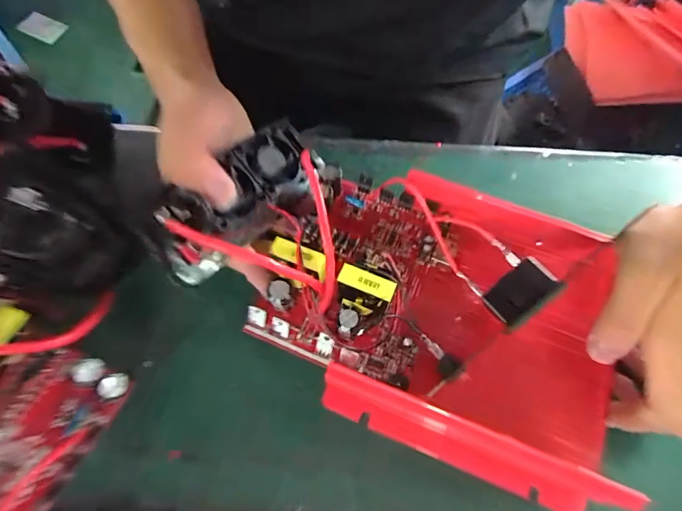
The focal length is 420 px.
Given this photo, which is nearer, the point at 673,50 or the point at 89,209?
the point at 89,209

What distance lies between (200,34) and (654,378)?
36.0cm

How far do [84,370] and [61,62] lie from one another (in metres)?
1.615

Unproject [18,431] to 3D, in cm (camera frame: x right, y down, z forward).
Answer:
(-18.1, 9.9, 23.2)

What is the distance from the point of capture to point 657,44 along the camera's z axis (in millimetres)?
869

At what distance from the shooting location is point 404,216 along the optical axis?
0.299m

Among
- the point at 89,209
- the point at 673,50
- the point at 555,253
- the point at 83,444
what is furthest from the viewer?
the point at 673,50

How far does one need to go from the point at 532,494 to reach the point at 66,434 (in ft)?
0.905

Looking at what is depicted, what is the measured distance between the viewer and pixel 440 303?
27.4 centimetres

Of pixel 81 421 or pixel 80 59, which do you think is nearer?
pixel 81 421

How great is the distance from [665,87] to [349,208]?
3.033 feet

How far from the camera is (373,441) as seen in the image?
0.902 ft

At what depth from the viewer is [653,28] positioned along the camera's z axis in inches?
34.34

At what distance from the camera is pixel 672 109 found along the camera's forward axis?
86.4 centimetres

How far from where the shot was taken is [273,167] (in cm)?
27.6

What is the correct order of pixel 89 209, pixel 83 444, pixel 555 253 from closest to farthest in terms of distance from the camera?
pixel 89 209, pixel 83 444, pixel 555 253

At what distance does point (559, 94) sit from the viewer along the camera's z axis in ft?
3.081

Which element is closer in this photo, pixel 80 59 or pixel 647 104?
pixel 647 104

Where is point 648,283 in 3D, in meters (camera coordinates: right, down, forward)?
(0.163, 0.015, 0.222)

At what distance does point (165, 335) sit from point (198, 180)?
0.379ft

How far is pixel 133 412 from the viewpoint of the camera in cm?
26.3

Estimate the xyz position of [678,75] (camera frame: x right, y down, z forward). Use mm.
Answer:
(686, -367, 856)

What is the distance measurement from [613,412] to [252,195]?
254 millimetres
